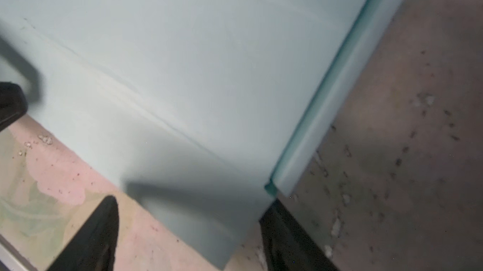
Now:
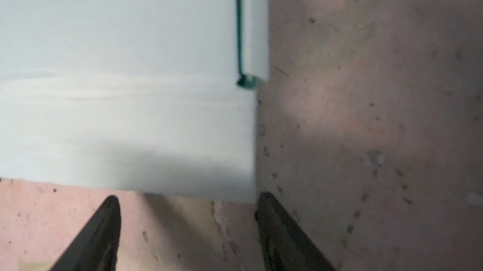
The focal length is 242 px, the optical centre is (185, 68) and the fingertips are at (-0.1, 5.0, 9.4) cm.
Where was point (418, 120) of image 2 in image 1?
[467, 66]
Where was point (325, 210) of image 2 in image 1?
[375, 146]
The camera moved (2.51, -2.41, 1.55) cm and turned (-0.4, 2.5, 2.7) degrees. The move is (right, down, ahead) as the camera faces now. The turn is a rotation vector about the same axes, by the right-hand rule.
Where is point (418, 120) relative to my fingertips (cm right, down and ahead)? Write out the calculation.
Match in image 1: (467, 66)
Lens distortion: small
Corrected for the turn = (467, 66) rotated by (0.4, -2.5, -2.7) degrees = (443, 52)
Shift in y = 52 - 120 = -68 px
Pixels from centre = 52 - 68 = -16 px
Depth = (focal length * move down - pixels from centre * move ahead) / shift = (242 * (-2.41) - (-16) * 1.55) / (-68) = (-583.22 - (-24.8)) / (-68) = -558.42 / (-68) = 8.2 cm
Right of the camera ≈ 7.9 cm
Down from the camera ≈ 1.6 cm
Offset = (right, down, depth) - fingertips = (7.9, 1.6, 8.2) - (-0.1, 5.0, 9.4) = (8.0, -3.4, -1.2) cm
Would closing now pinch that exact spot? no
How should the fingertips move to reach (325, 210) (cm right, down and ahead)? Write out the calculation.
Match in image 1: (375, 146)
Lens distortion: small
Corrected for the turn = (375, 146) rotated by (0.4, -2.5, -2.7) degrees = (361, 133)
Shift in y = 133 - 210 = -77 px
Pixels from centre = 133 - 68 = 65 px
Depth = (focal length * move down - pixels from centre * move ahead) / shift = (242 * (-2.41) - 65 * 1.55) / (-77) = (-583.22 - 100.75) / (-77) = -683.97 / (-77) = 8.9 cm
Right of the camera ≈ 5.1 cm
Down from the camera ≈ 4.9 cm
Offset = (right, down, depth) - fingertips = (5.1, 4.9, 8.9) - (-0.1, 5.0, 9.4) = (5.2, -0.1, -0.5) cm
Would closing now pinch that exact spot? no
